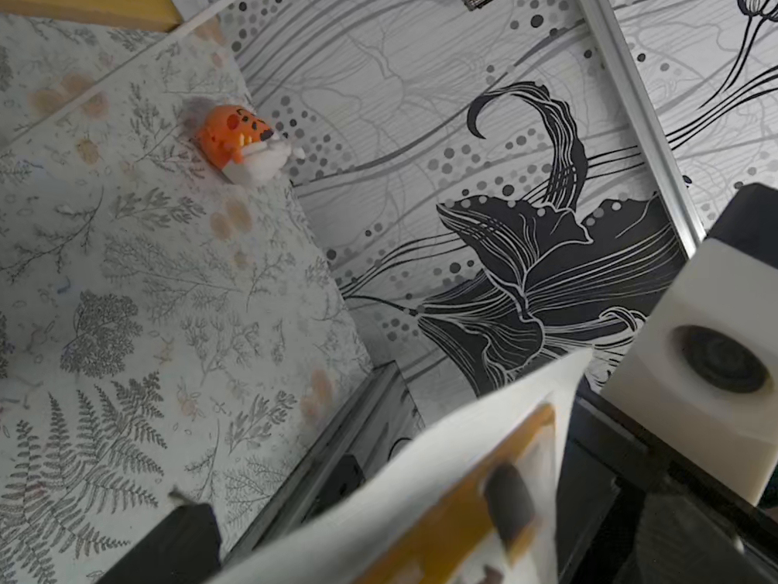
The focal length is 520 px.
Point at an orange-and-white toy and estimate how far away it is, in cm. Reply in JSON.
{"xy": [245, 150], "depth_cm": 55.0}
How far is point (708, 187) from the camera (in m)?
0.672
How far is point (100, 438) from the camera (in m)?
0.348
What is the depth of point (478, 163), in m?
0.732
